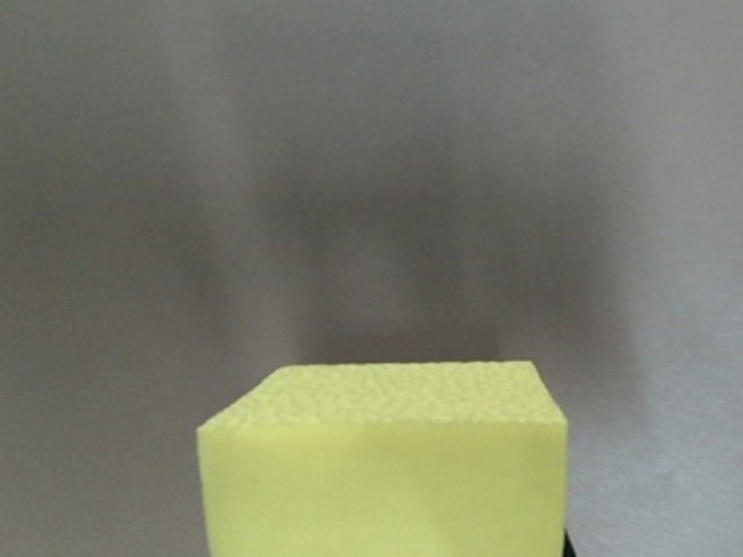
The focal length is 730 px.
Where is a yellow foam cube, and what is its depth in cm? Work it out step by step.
Location: (386, 499)
Opposite edges: (209, 540), (561, 540)
Apparent size = 561 - 209 = 352 px
Real size ≈ 5.5 cm
Distance from the camera = focal length * real size / apparent size = 730 * 5.5 / 352 = 11.4 cm
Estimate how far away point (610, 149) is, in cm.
22.9
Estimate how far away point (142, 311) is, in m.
0.246
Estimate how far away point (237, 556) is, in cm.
11.4
